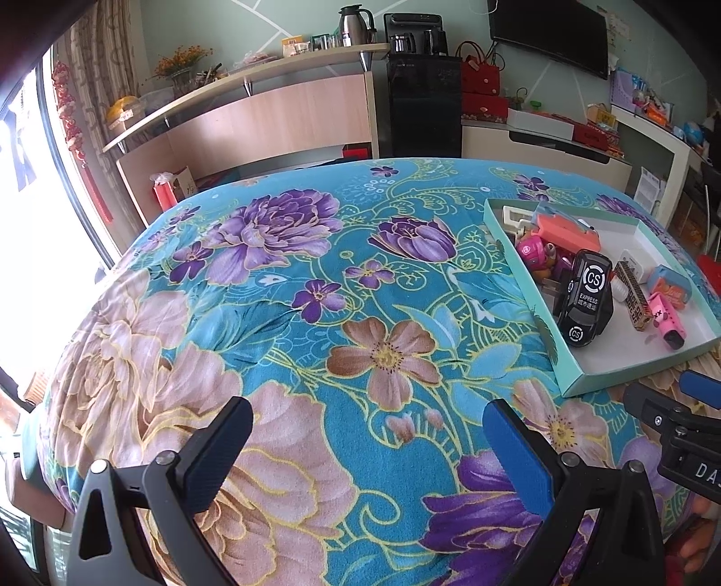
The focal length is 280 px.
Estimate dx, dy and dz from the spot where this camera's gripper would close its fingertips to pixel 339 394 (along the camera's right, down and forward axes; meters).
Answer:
(-0.016, 0.014, 0.040)

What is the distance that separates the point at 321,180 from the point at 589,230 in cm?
37.8

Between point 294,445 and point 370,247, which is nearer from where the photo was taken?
point 294,445

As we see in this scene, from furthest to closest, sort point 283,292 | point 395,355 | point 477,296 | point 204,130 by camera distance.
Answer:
point 204,130
point 283,292
point 477,296
point 395,355

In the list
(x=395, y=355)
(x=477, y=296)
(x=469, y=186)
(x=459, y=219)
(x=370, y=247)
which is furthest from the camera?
(x=469, y=186)

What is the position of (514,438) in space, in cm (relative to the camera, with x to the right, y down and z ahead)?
(5.1, 4.2, 7.9)

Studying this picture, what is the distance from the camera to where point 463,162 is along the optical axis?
0.41m

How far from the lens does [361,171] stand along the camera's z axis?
1.321 ft

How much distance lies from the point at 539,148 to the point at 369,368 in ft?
5.15

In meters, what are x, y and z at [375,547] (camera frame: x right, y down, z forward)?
(0.005, 0.120, 0.108)

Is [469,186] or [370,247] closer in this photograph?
[370,247]

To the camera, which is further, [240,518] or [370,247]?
[370,247]

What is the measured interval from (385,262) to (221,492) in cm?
23.1

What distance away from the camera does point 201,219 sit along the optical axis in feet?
1.24

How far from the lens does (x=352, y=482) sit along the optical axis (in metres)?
0.13

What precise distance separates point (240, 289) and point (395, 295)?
0.485 feet

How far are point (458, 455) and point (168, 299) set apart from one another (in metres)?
0.32

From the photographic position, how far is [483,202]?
0.32m

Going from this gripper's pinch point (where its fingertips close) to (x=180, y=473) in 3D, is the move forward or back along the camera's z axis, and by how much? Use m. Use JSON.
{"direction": "back", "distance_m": 0.073}

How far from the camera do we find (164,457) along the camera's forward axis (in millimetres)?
61

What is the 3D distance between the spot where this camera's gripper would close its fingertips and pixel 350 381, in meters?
0.05

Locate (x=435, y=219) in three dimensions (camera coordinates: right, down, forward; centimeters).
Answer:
(8.1, -11.5, 30.4)

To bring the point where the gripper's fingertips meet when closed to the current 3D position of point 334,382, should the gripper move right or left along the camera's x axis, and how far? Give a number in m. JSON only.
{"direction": "left", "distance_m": 0.020}

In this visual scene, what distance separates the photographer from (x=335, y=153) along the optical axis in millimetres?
1418

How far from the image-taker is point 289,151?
1282 millimetres

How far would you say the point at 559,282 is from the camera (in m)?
0.20

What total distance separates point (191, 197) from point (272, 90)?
102.2 cm
